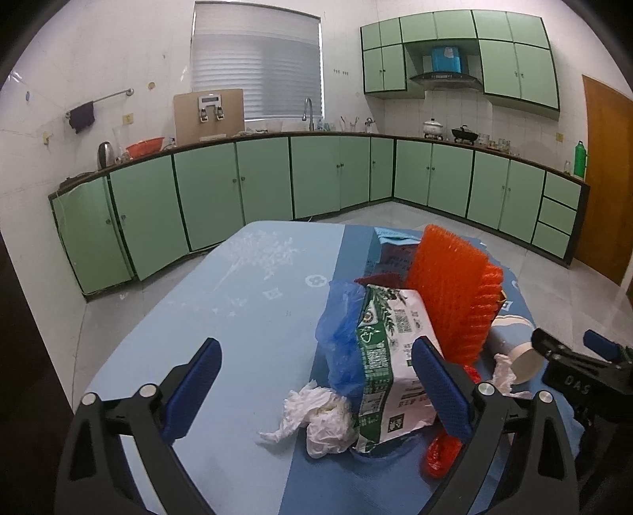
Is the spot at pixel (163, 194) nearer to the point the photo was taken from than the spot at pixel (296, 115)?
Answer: yes
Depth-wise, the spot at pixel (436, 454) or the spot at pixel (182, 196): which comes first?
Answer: The spot at pixel (436, 454).
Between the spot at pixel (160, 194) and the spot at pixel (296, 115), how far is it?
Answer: About 1.56 m apart.
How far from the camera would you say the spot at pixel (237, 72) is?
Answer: Somewhere near 1.54 m.
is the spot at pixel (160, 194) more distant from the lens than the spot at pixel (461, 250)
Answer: yes
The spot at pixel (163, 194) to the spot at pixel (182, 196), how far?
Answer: My estimate is 0.14 m.
